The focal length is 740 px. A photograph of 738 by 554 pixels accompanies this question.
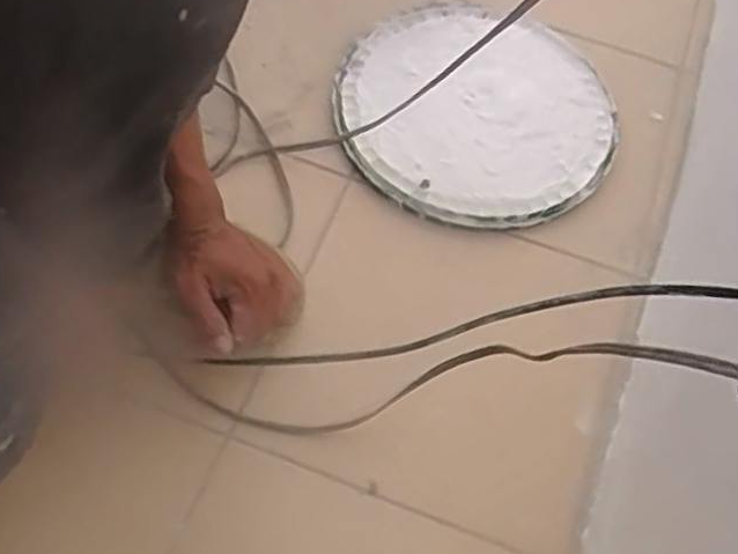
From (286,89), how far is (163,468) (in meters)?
0.450

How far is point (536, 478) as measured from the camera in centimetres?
65.6

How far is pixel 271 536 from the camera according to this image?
60.3cm

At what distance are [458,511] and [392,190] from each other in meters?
0.332

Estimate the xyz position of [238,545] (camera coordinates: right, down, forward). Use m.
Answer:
(-0.108, 0.222, 0.596)

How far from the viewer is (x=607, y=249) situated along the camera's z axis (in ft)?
2.650

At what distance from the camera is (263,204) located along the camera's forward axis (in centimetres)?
76.2

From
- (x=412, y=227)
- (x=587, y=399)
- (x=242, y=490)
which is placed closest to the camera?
(x=242, y=490)

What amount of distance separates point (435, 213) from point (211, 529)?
375mm

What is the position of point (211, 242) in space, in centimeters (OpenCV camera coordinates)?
(-13.0, -2.8, 60.1)

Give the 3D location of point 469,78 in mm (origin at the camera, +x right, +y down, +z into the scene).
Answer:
(113, -226, 867)

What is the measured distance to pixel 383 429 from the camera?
0.648 meters

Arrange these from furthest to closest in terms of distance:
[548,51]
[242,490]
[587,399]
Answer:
[548,51]
[587,399]
[242,490]

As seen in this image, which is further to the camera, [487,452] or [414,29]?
[414,29]

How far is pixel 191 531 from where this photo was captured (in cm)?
59.6

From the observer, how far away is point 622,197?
0.854m

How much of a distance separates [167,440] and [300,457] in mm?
117

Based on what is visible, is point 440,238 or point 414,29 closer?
point 440,238

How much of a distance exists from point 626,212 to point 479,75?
226 millimetres

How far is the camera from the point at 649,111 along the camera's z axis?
89.3 cm

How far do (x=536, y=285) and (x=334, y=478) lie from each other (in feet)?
0.900

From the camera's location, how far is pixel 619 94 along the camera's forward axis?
930mm
